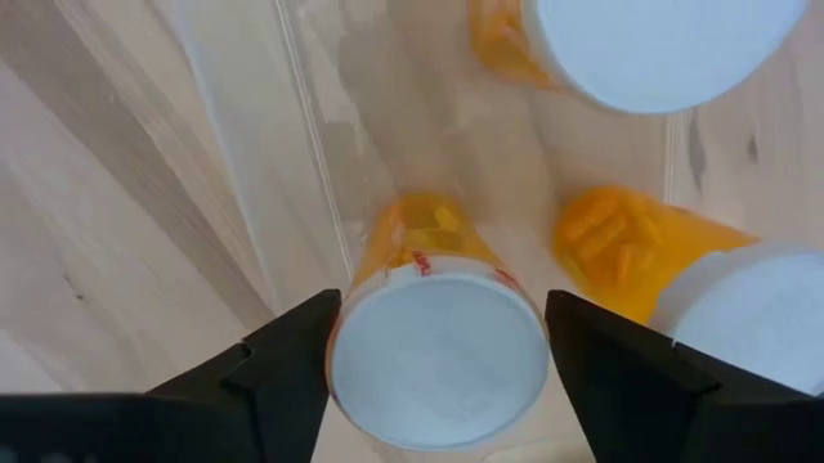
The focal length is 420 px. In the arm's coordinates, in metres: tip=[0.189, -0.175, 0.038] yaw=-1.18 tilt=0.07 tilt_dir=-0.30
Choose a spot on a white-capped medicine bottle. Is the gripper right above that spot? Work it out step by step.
White-capped medicine bottle: at (434, 347)
Spot straight below the gripper: (449, 304)
Error right in the picture: about -0.006 m
Error up in the picture: about 0.003 m
Picture right, in the arm's axes = (cos(yaw), sin(yaw)) = (cos(-1.18), sin(-1.18)) = (0.381, -0.925)
Picture up, in the arm's axes = (-sin(yaw), cos(yaw)) = (0.925, 0.381)
Move = error right * picture right + error up * picture up = -0.006 * (0.381, -0.925) + 0.003 * (0.925, 0.381) = (0.000, 0.007) m
New position = tip + move = (0.189, -0.175) + (0.000, 0.007) = (0.189, -0.168) m
Length of the move = sqrt(0.000^2 + 0.007^2) = 0.007 m
Lined up (within 0.02 m)? 0.007 < 0.02, so yes
